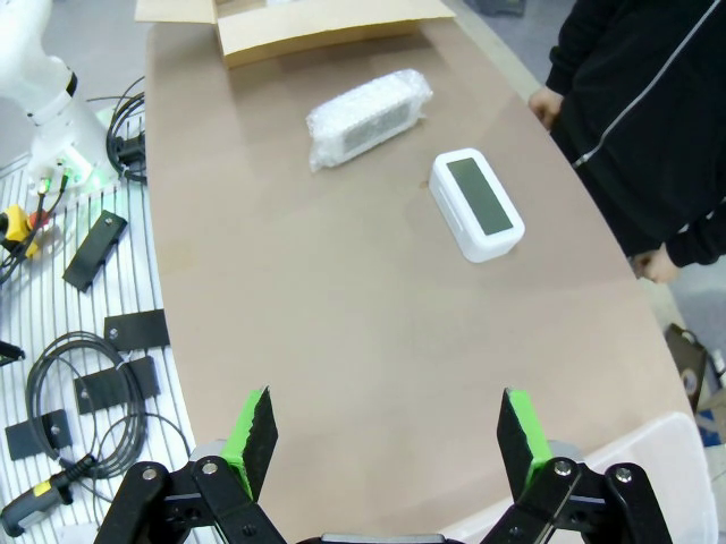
the bare white clock near (x=477, y=203)–point (x=314, y=333) distance - 23.9 cm
point (x=604, y=270)–point (x=346, y=122) distance - 38.8 cm
point (x=306, y=154)–point (x=98, y=407) distance - 48.9 cm
